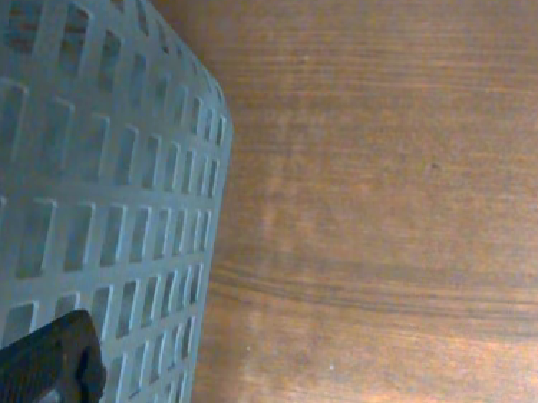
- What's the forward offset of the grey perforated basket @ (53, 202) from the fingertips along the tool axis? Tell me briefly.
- To be level with the grey perforated basket @ (53, 202), the gripper must still advance 8 cm.
